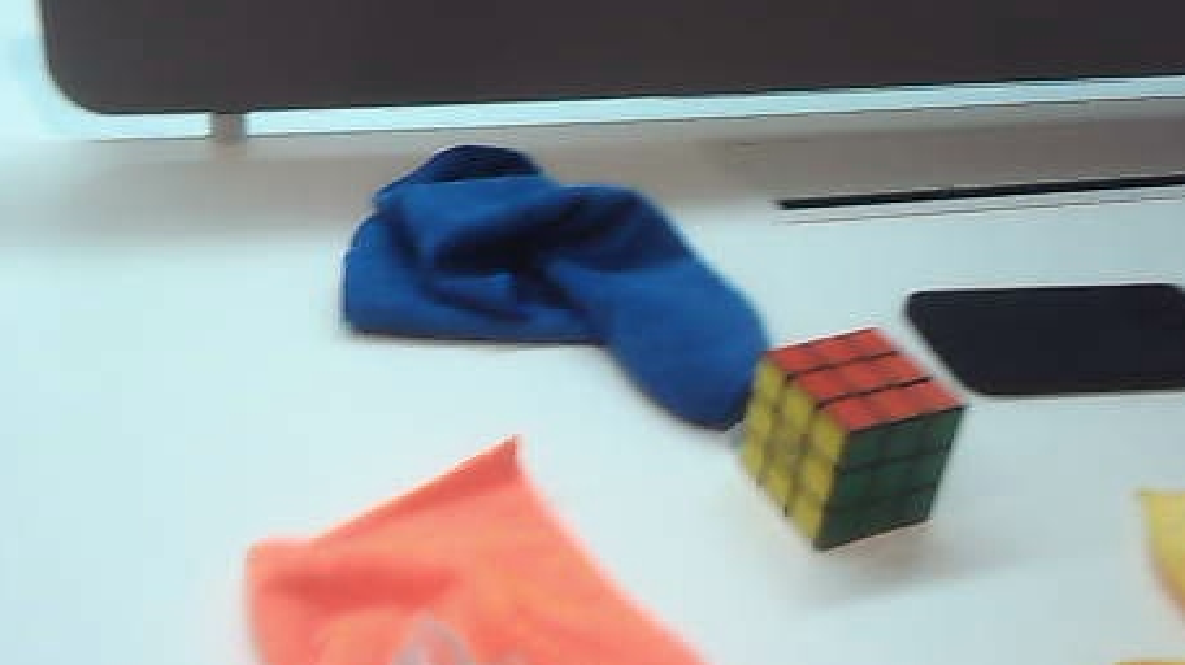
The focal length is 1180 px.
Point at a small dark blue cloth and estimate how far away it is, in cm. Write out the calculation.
Pixel: (479, 248)
Edges: (364, 220), (762, 331)
Apparent span = sqrt((762 - 364)^2 + (331 - 220)^2) = 413 px
Actual span: about 21.3 cm
Distance = focal length * actual span / apparent span = 1180 * 21.3 / 413 = 60.9 cm
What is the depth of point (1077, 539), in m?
0.477
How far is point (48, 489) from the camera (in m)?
0.462
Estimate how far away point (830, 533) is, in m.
0.458
